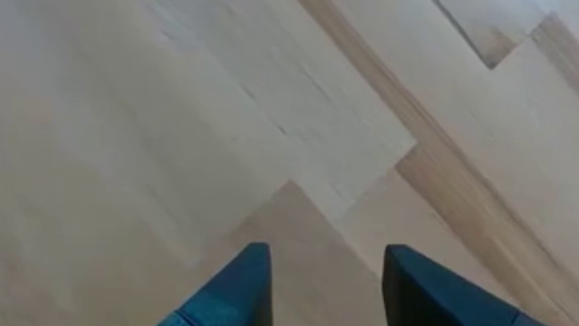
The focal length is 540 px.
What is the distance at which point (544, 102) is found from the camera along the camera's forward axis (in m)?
0.210

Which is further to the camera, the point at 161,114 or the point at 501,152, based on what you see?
the point at 501,152

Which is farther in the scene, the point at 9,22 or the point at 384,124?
the point at 384,124

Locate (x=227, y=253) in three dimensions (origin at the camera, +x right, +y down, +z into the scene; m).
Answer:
(-0.019, 0.028, 0.165)

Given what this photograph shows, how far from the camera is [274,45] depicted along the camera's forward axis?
0.184 metres

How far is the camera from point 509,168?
20.0 cm

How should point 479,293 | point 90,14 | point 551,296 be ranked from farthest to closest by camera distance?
point 551,296
point 90,14
point 479,293

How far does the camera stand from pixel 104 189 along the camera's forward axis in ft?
0.524

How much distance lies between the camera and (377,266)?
0.178 metres

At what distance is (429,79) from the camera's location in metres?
0.198

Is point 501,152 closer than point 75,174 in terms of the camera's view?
No

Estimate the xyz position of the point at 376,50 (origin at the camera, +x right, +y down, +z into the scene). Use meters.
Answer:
(0.031, -0.039, 0.195)

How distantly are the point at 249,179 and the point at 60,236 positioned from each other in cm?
5.8

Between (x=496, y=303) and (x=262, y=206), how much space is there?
0.101 metres

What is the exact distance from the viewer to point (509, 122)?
0.668ft

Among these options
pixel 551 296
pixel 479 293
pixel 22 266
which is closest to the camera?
pixel 479 293

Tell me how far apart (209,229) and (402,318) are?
0.085 meters

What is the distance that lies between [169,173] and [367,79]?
0.076 metres

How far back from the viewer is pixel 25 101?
0.521ft

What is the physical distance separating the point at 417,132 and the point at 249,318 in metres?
0.134

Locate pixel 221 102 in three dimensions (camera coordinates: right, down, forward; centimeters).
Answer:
(-2.2, -1.9, 17.5)

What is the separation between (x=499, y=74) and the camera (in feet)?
0.679
